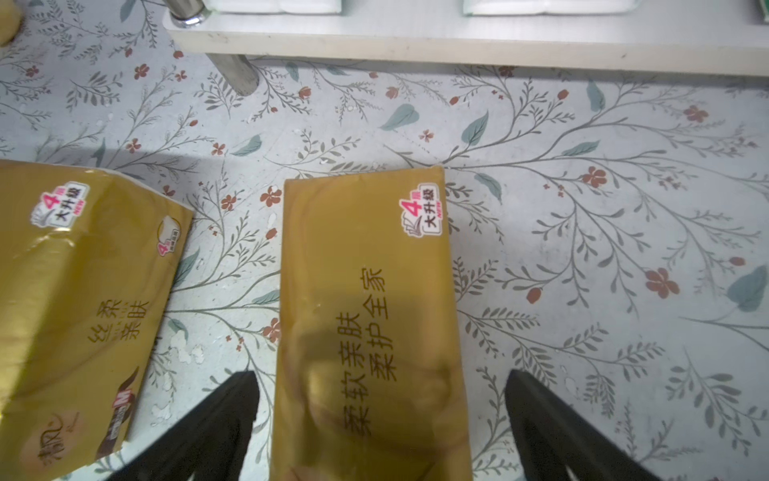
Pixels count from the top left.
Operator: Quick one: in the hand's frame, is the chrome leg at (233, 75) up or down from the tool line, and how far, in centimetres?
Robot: up 9.9
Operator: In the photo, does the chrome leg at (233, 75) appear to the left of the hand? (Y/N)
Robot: Y
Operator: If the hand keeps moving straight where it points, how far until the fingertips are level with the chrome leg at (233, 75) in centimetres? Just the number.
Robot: 19.7
